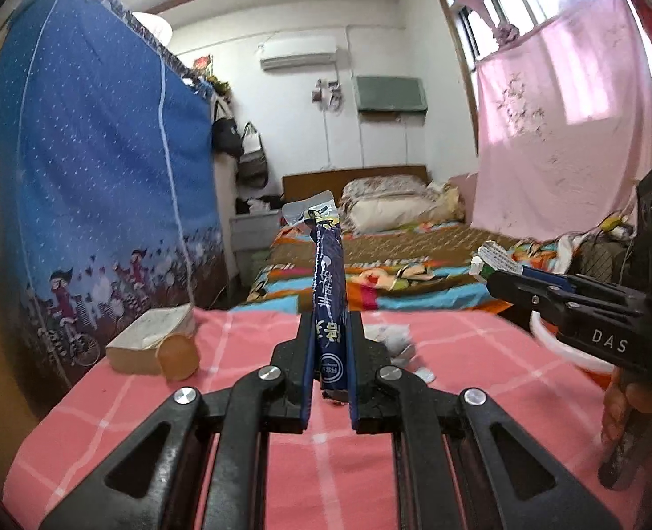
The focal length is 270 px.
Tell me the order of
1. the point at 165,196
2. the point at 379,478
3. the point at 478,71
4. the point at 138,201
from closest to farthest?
the point at 379,478, the point at 138,201, the point at 165,196, the point at 478,71

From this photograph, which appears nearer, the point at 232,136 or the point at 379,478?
the point at 379,478

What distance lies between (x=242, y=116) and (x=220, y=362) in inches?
107.60

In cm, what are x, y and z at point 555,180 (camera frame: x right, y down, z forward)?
(119.0, -42.5, 99.6)

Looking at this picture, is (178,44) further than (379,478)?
Yes

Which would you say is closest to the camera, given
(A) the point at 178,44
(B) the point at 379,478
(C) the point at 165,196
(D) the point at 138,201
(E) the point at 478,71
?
(B) the point at 379,478

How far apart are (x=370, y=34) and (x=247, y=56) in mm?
1384

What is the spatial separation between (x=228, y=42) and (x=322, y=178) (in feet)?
6.57

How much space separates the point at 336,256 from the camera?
14.1cm

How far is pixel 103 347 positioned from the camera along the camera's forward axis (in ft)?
1.84

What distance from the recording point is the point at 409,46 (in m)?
2.24

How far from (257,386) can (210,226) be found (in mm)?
1648

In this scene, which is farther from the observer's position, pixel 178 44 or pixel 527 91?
pixel 178 44

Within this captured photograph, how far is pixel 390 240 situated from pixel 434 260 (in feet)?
1.95

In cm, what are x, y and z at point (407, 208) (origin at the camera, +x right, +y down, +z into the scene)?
(63.0, -43.1, 202.4)

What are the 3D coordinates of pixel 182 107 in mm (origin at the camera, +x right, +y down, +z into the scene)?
(-798, -857, 1179)

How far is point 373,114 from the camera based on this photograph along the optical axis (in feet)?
8.00

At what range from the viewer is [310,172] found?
248.1 cm

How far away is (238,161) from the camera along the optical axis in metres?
2.39

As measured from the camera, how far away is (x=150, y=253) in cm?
87.3

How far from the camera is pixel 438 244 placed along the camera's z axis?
54.04 inches

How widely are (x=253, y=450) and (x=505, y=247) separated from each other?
4.426 ft

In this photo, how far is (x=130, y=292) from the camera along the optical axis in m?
0.74
